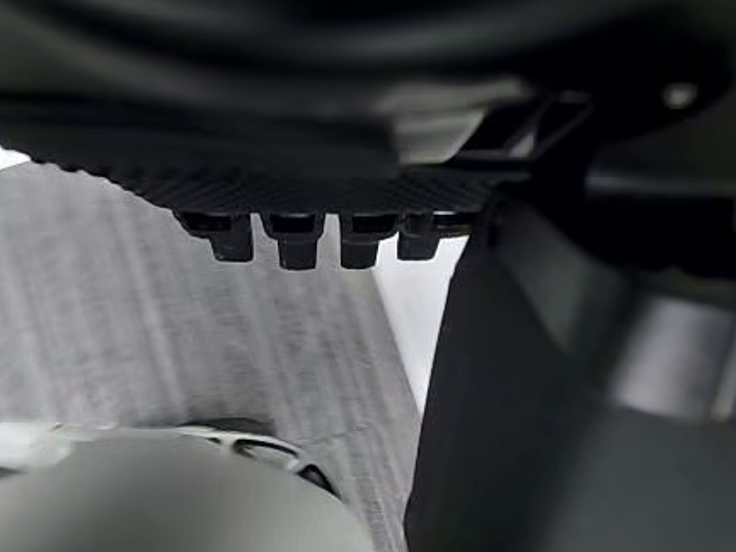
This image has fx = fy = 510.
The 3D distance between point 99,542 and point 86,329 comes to 23 inches.
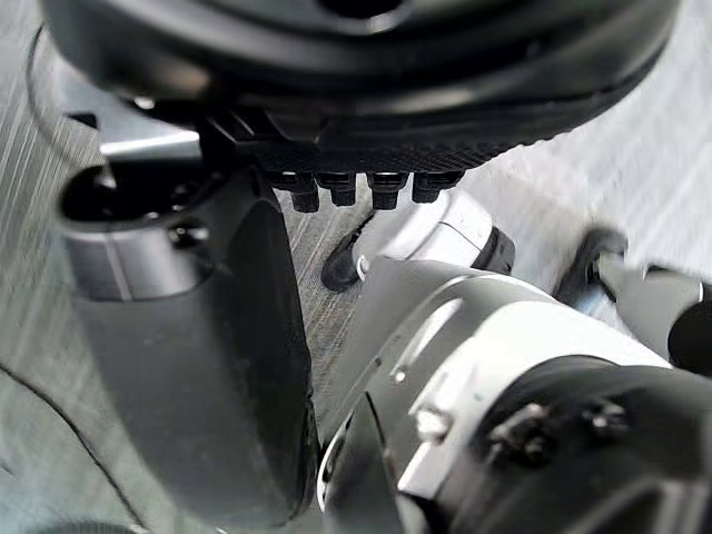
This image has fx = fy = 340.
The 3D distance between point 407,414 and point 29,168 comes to 32 inches.
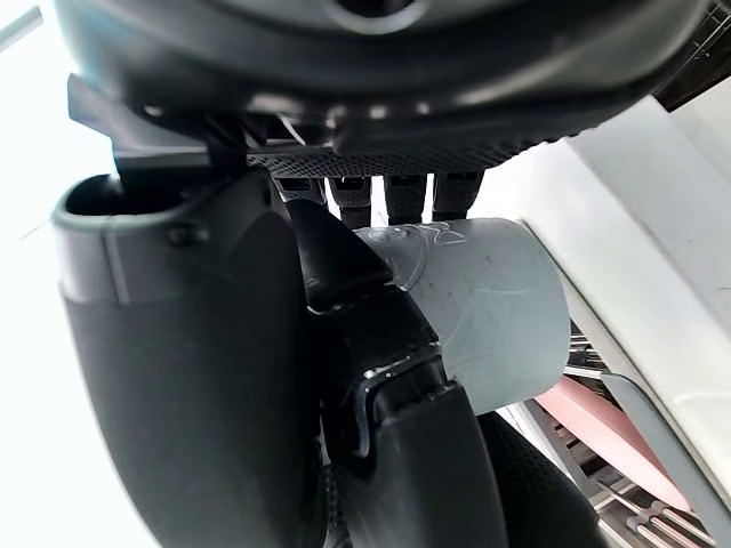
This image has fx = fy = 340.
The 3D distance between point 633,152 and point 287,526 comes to 7 inches.
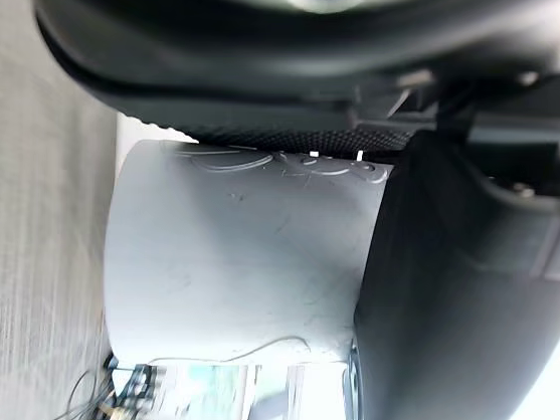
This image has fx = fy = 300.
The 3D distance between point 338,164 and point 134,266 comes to 2 inches.
